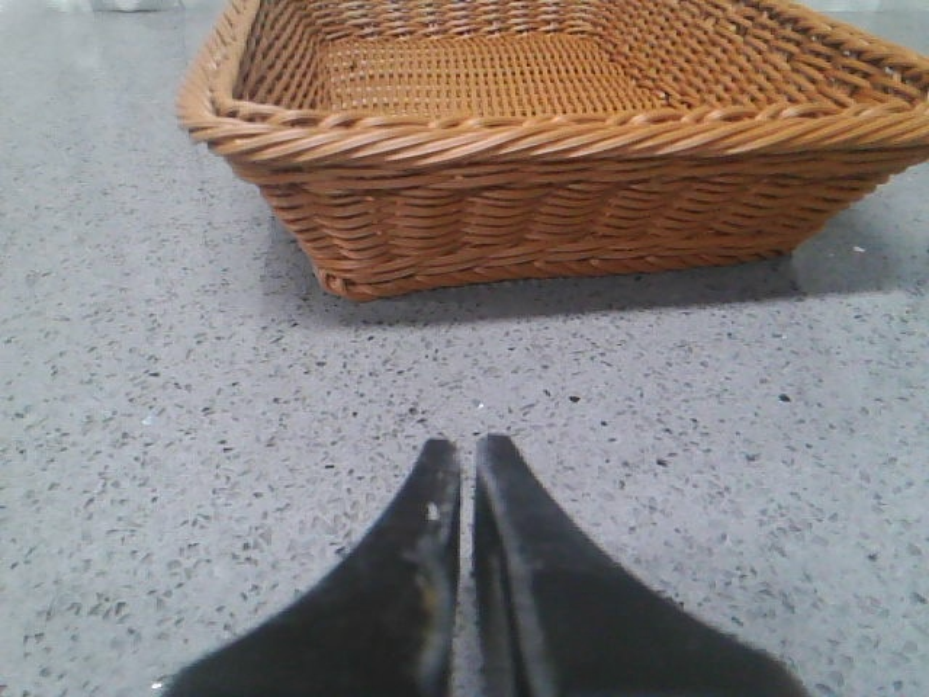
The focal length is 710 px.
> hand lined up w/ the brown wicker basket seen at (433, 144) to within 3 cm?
No.
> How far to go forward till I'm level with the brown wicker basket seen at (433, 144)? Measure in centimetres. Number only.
8.6
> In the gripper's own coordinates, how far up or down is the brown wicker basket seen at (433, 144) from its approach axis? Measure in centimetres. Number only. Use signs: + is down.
-5.0
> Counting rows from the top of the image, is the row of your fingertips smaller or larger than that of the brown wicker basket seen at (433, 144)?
Larger.
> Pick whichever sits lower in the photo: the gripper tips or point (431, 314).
The gripper tips.
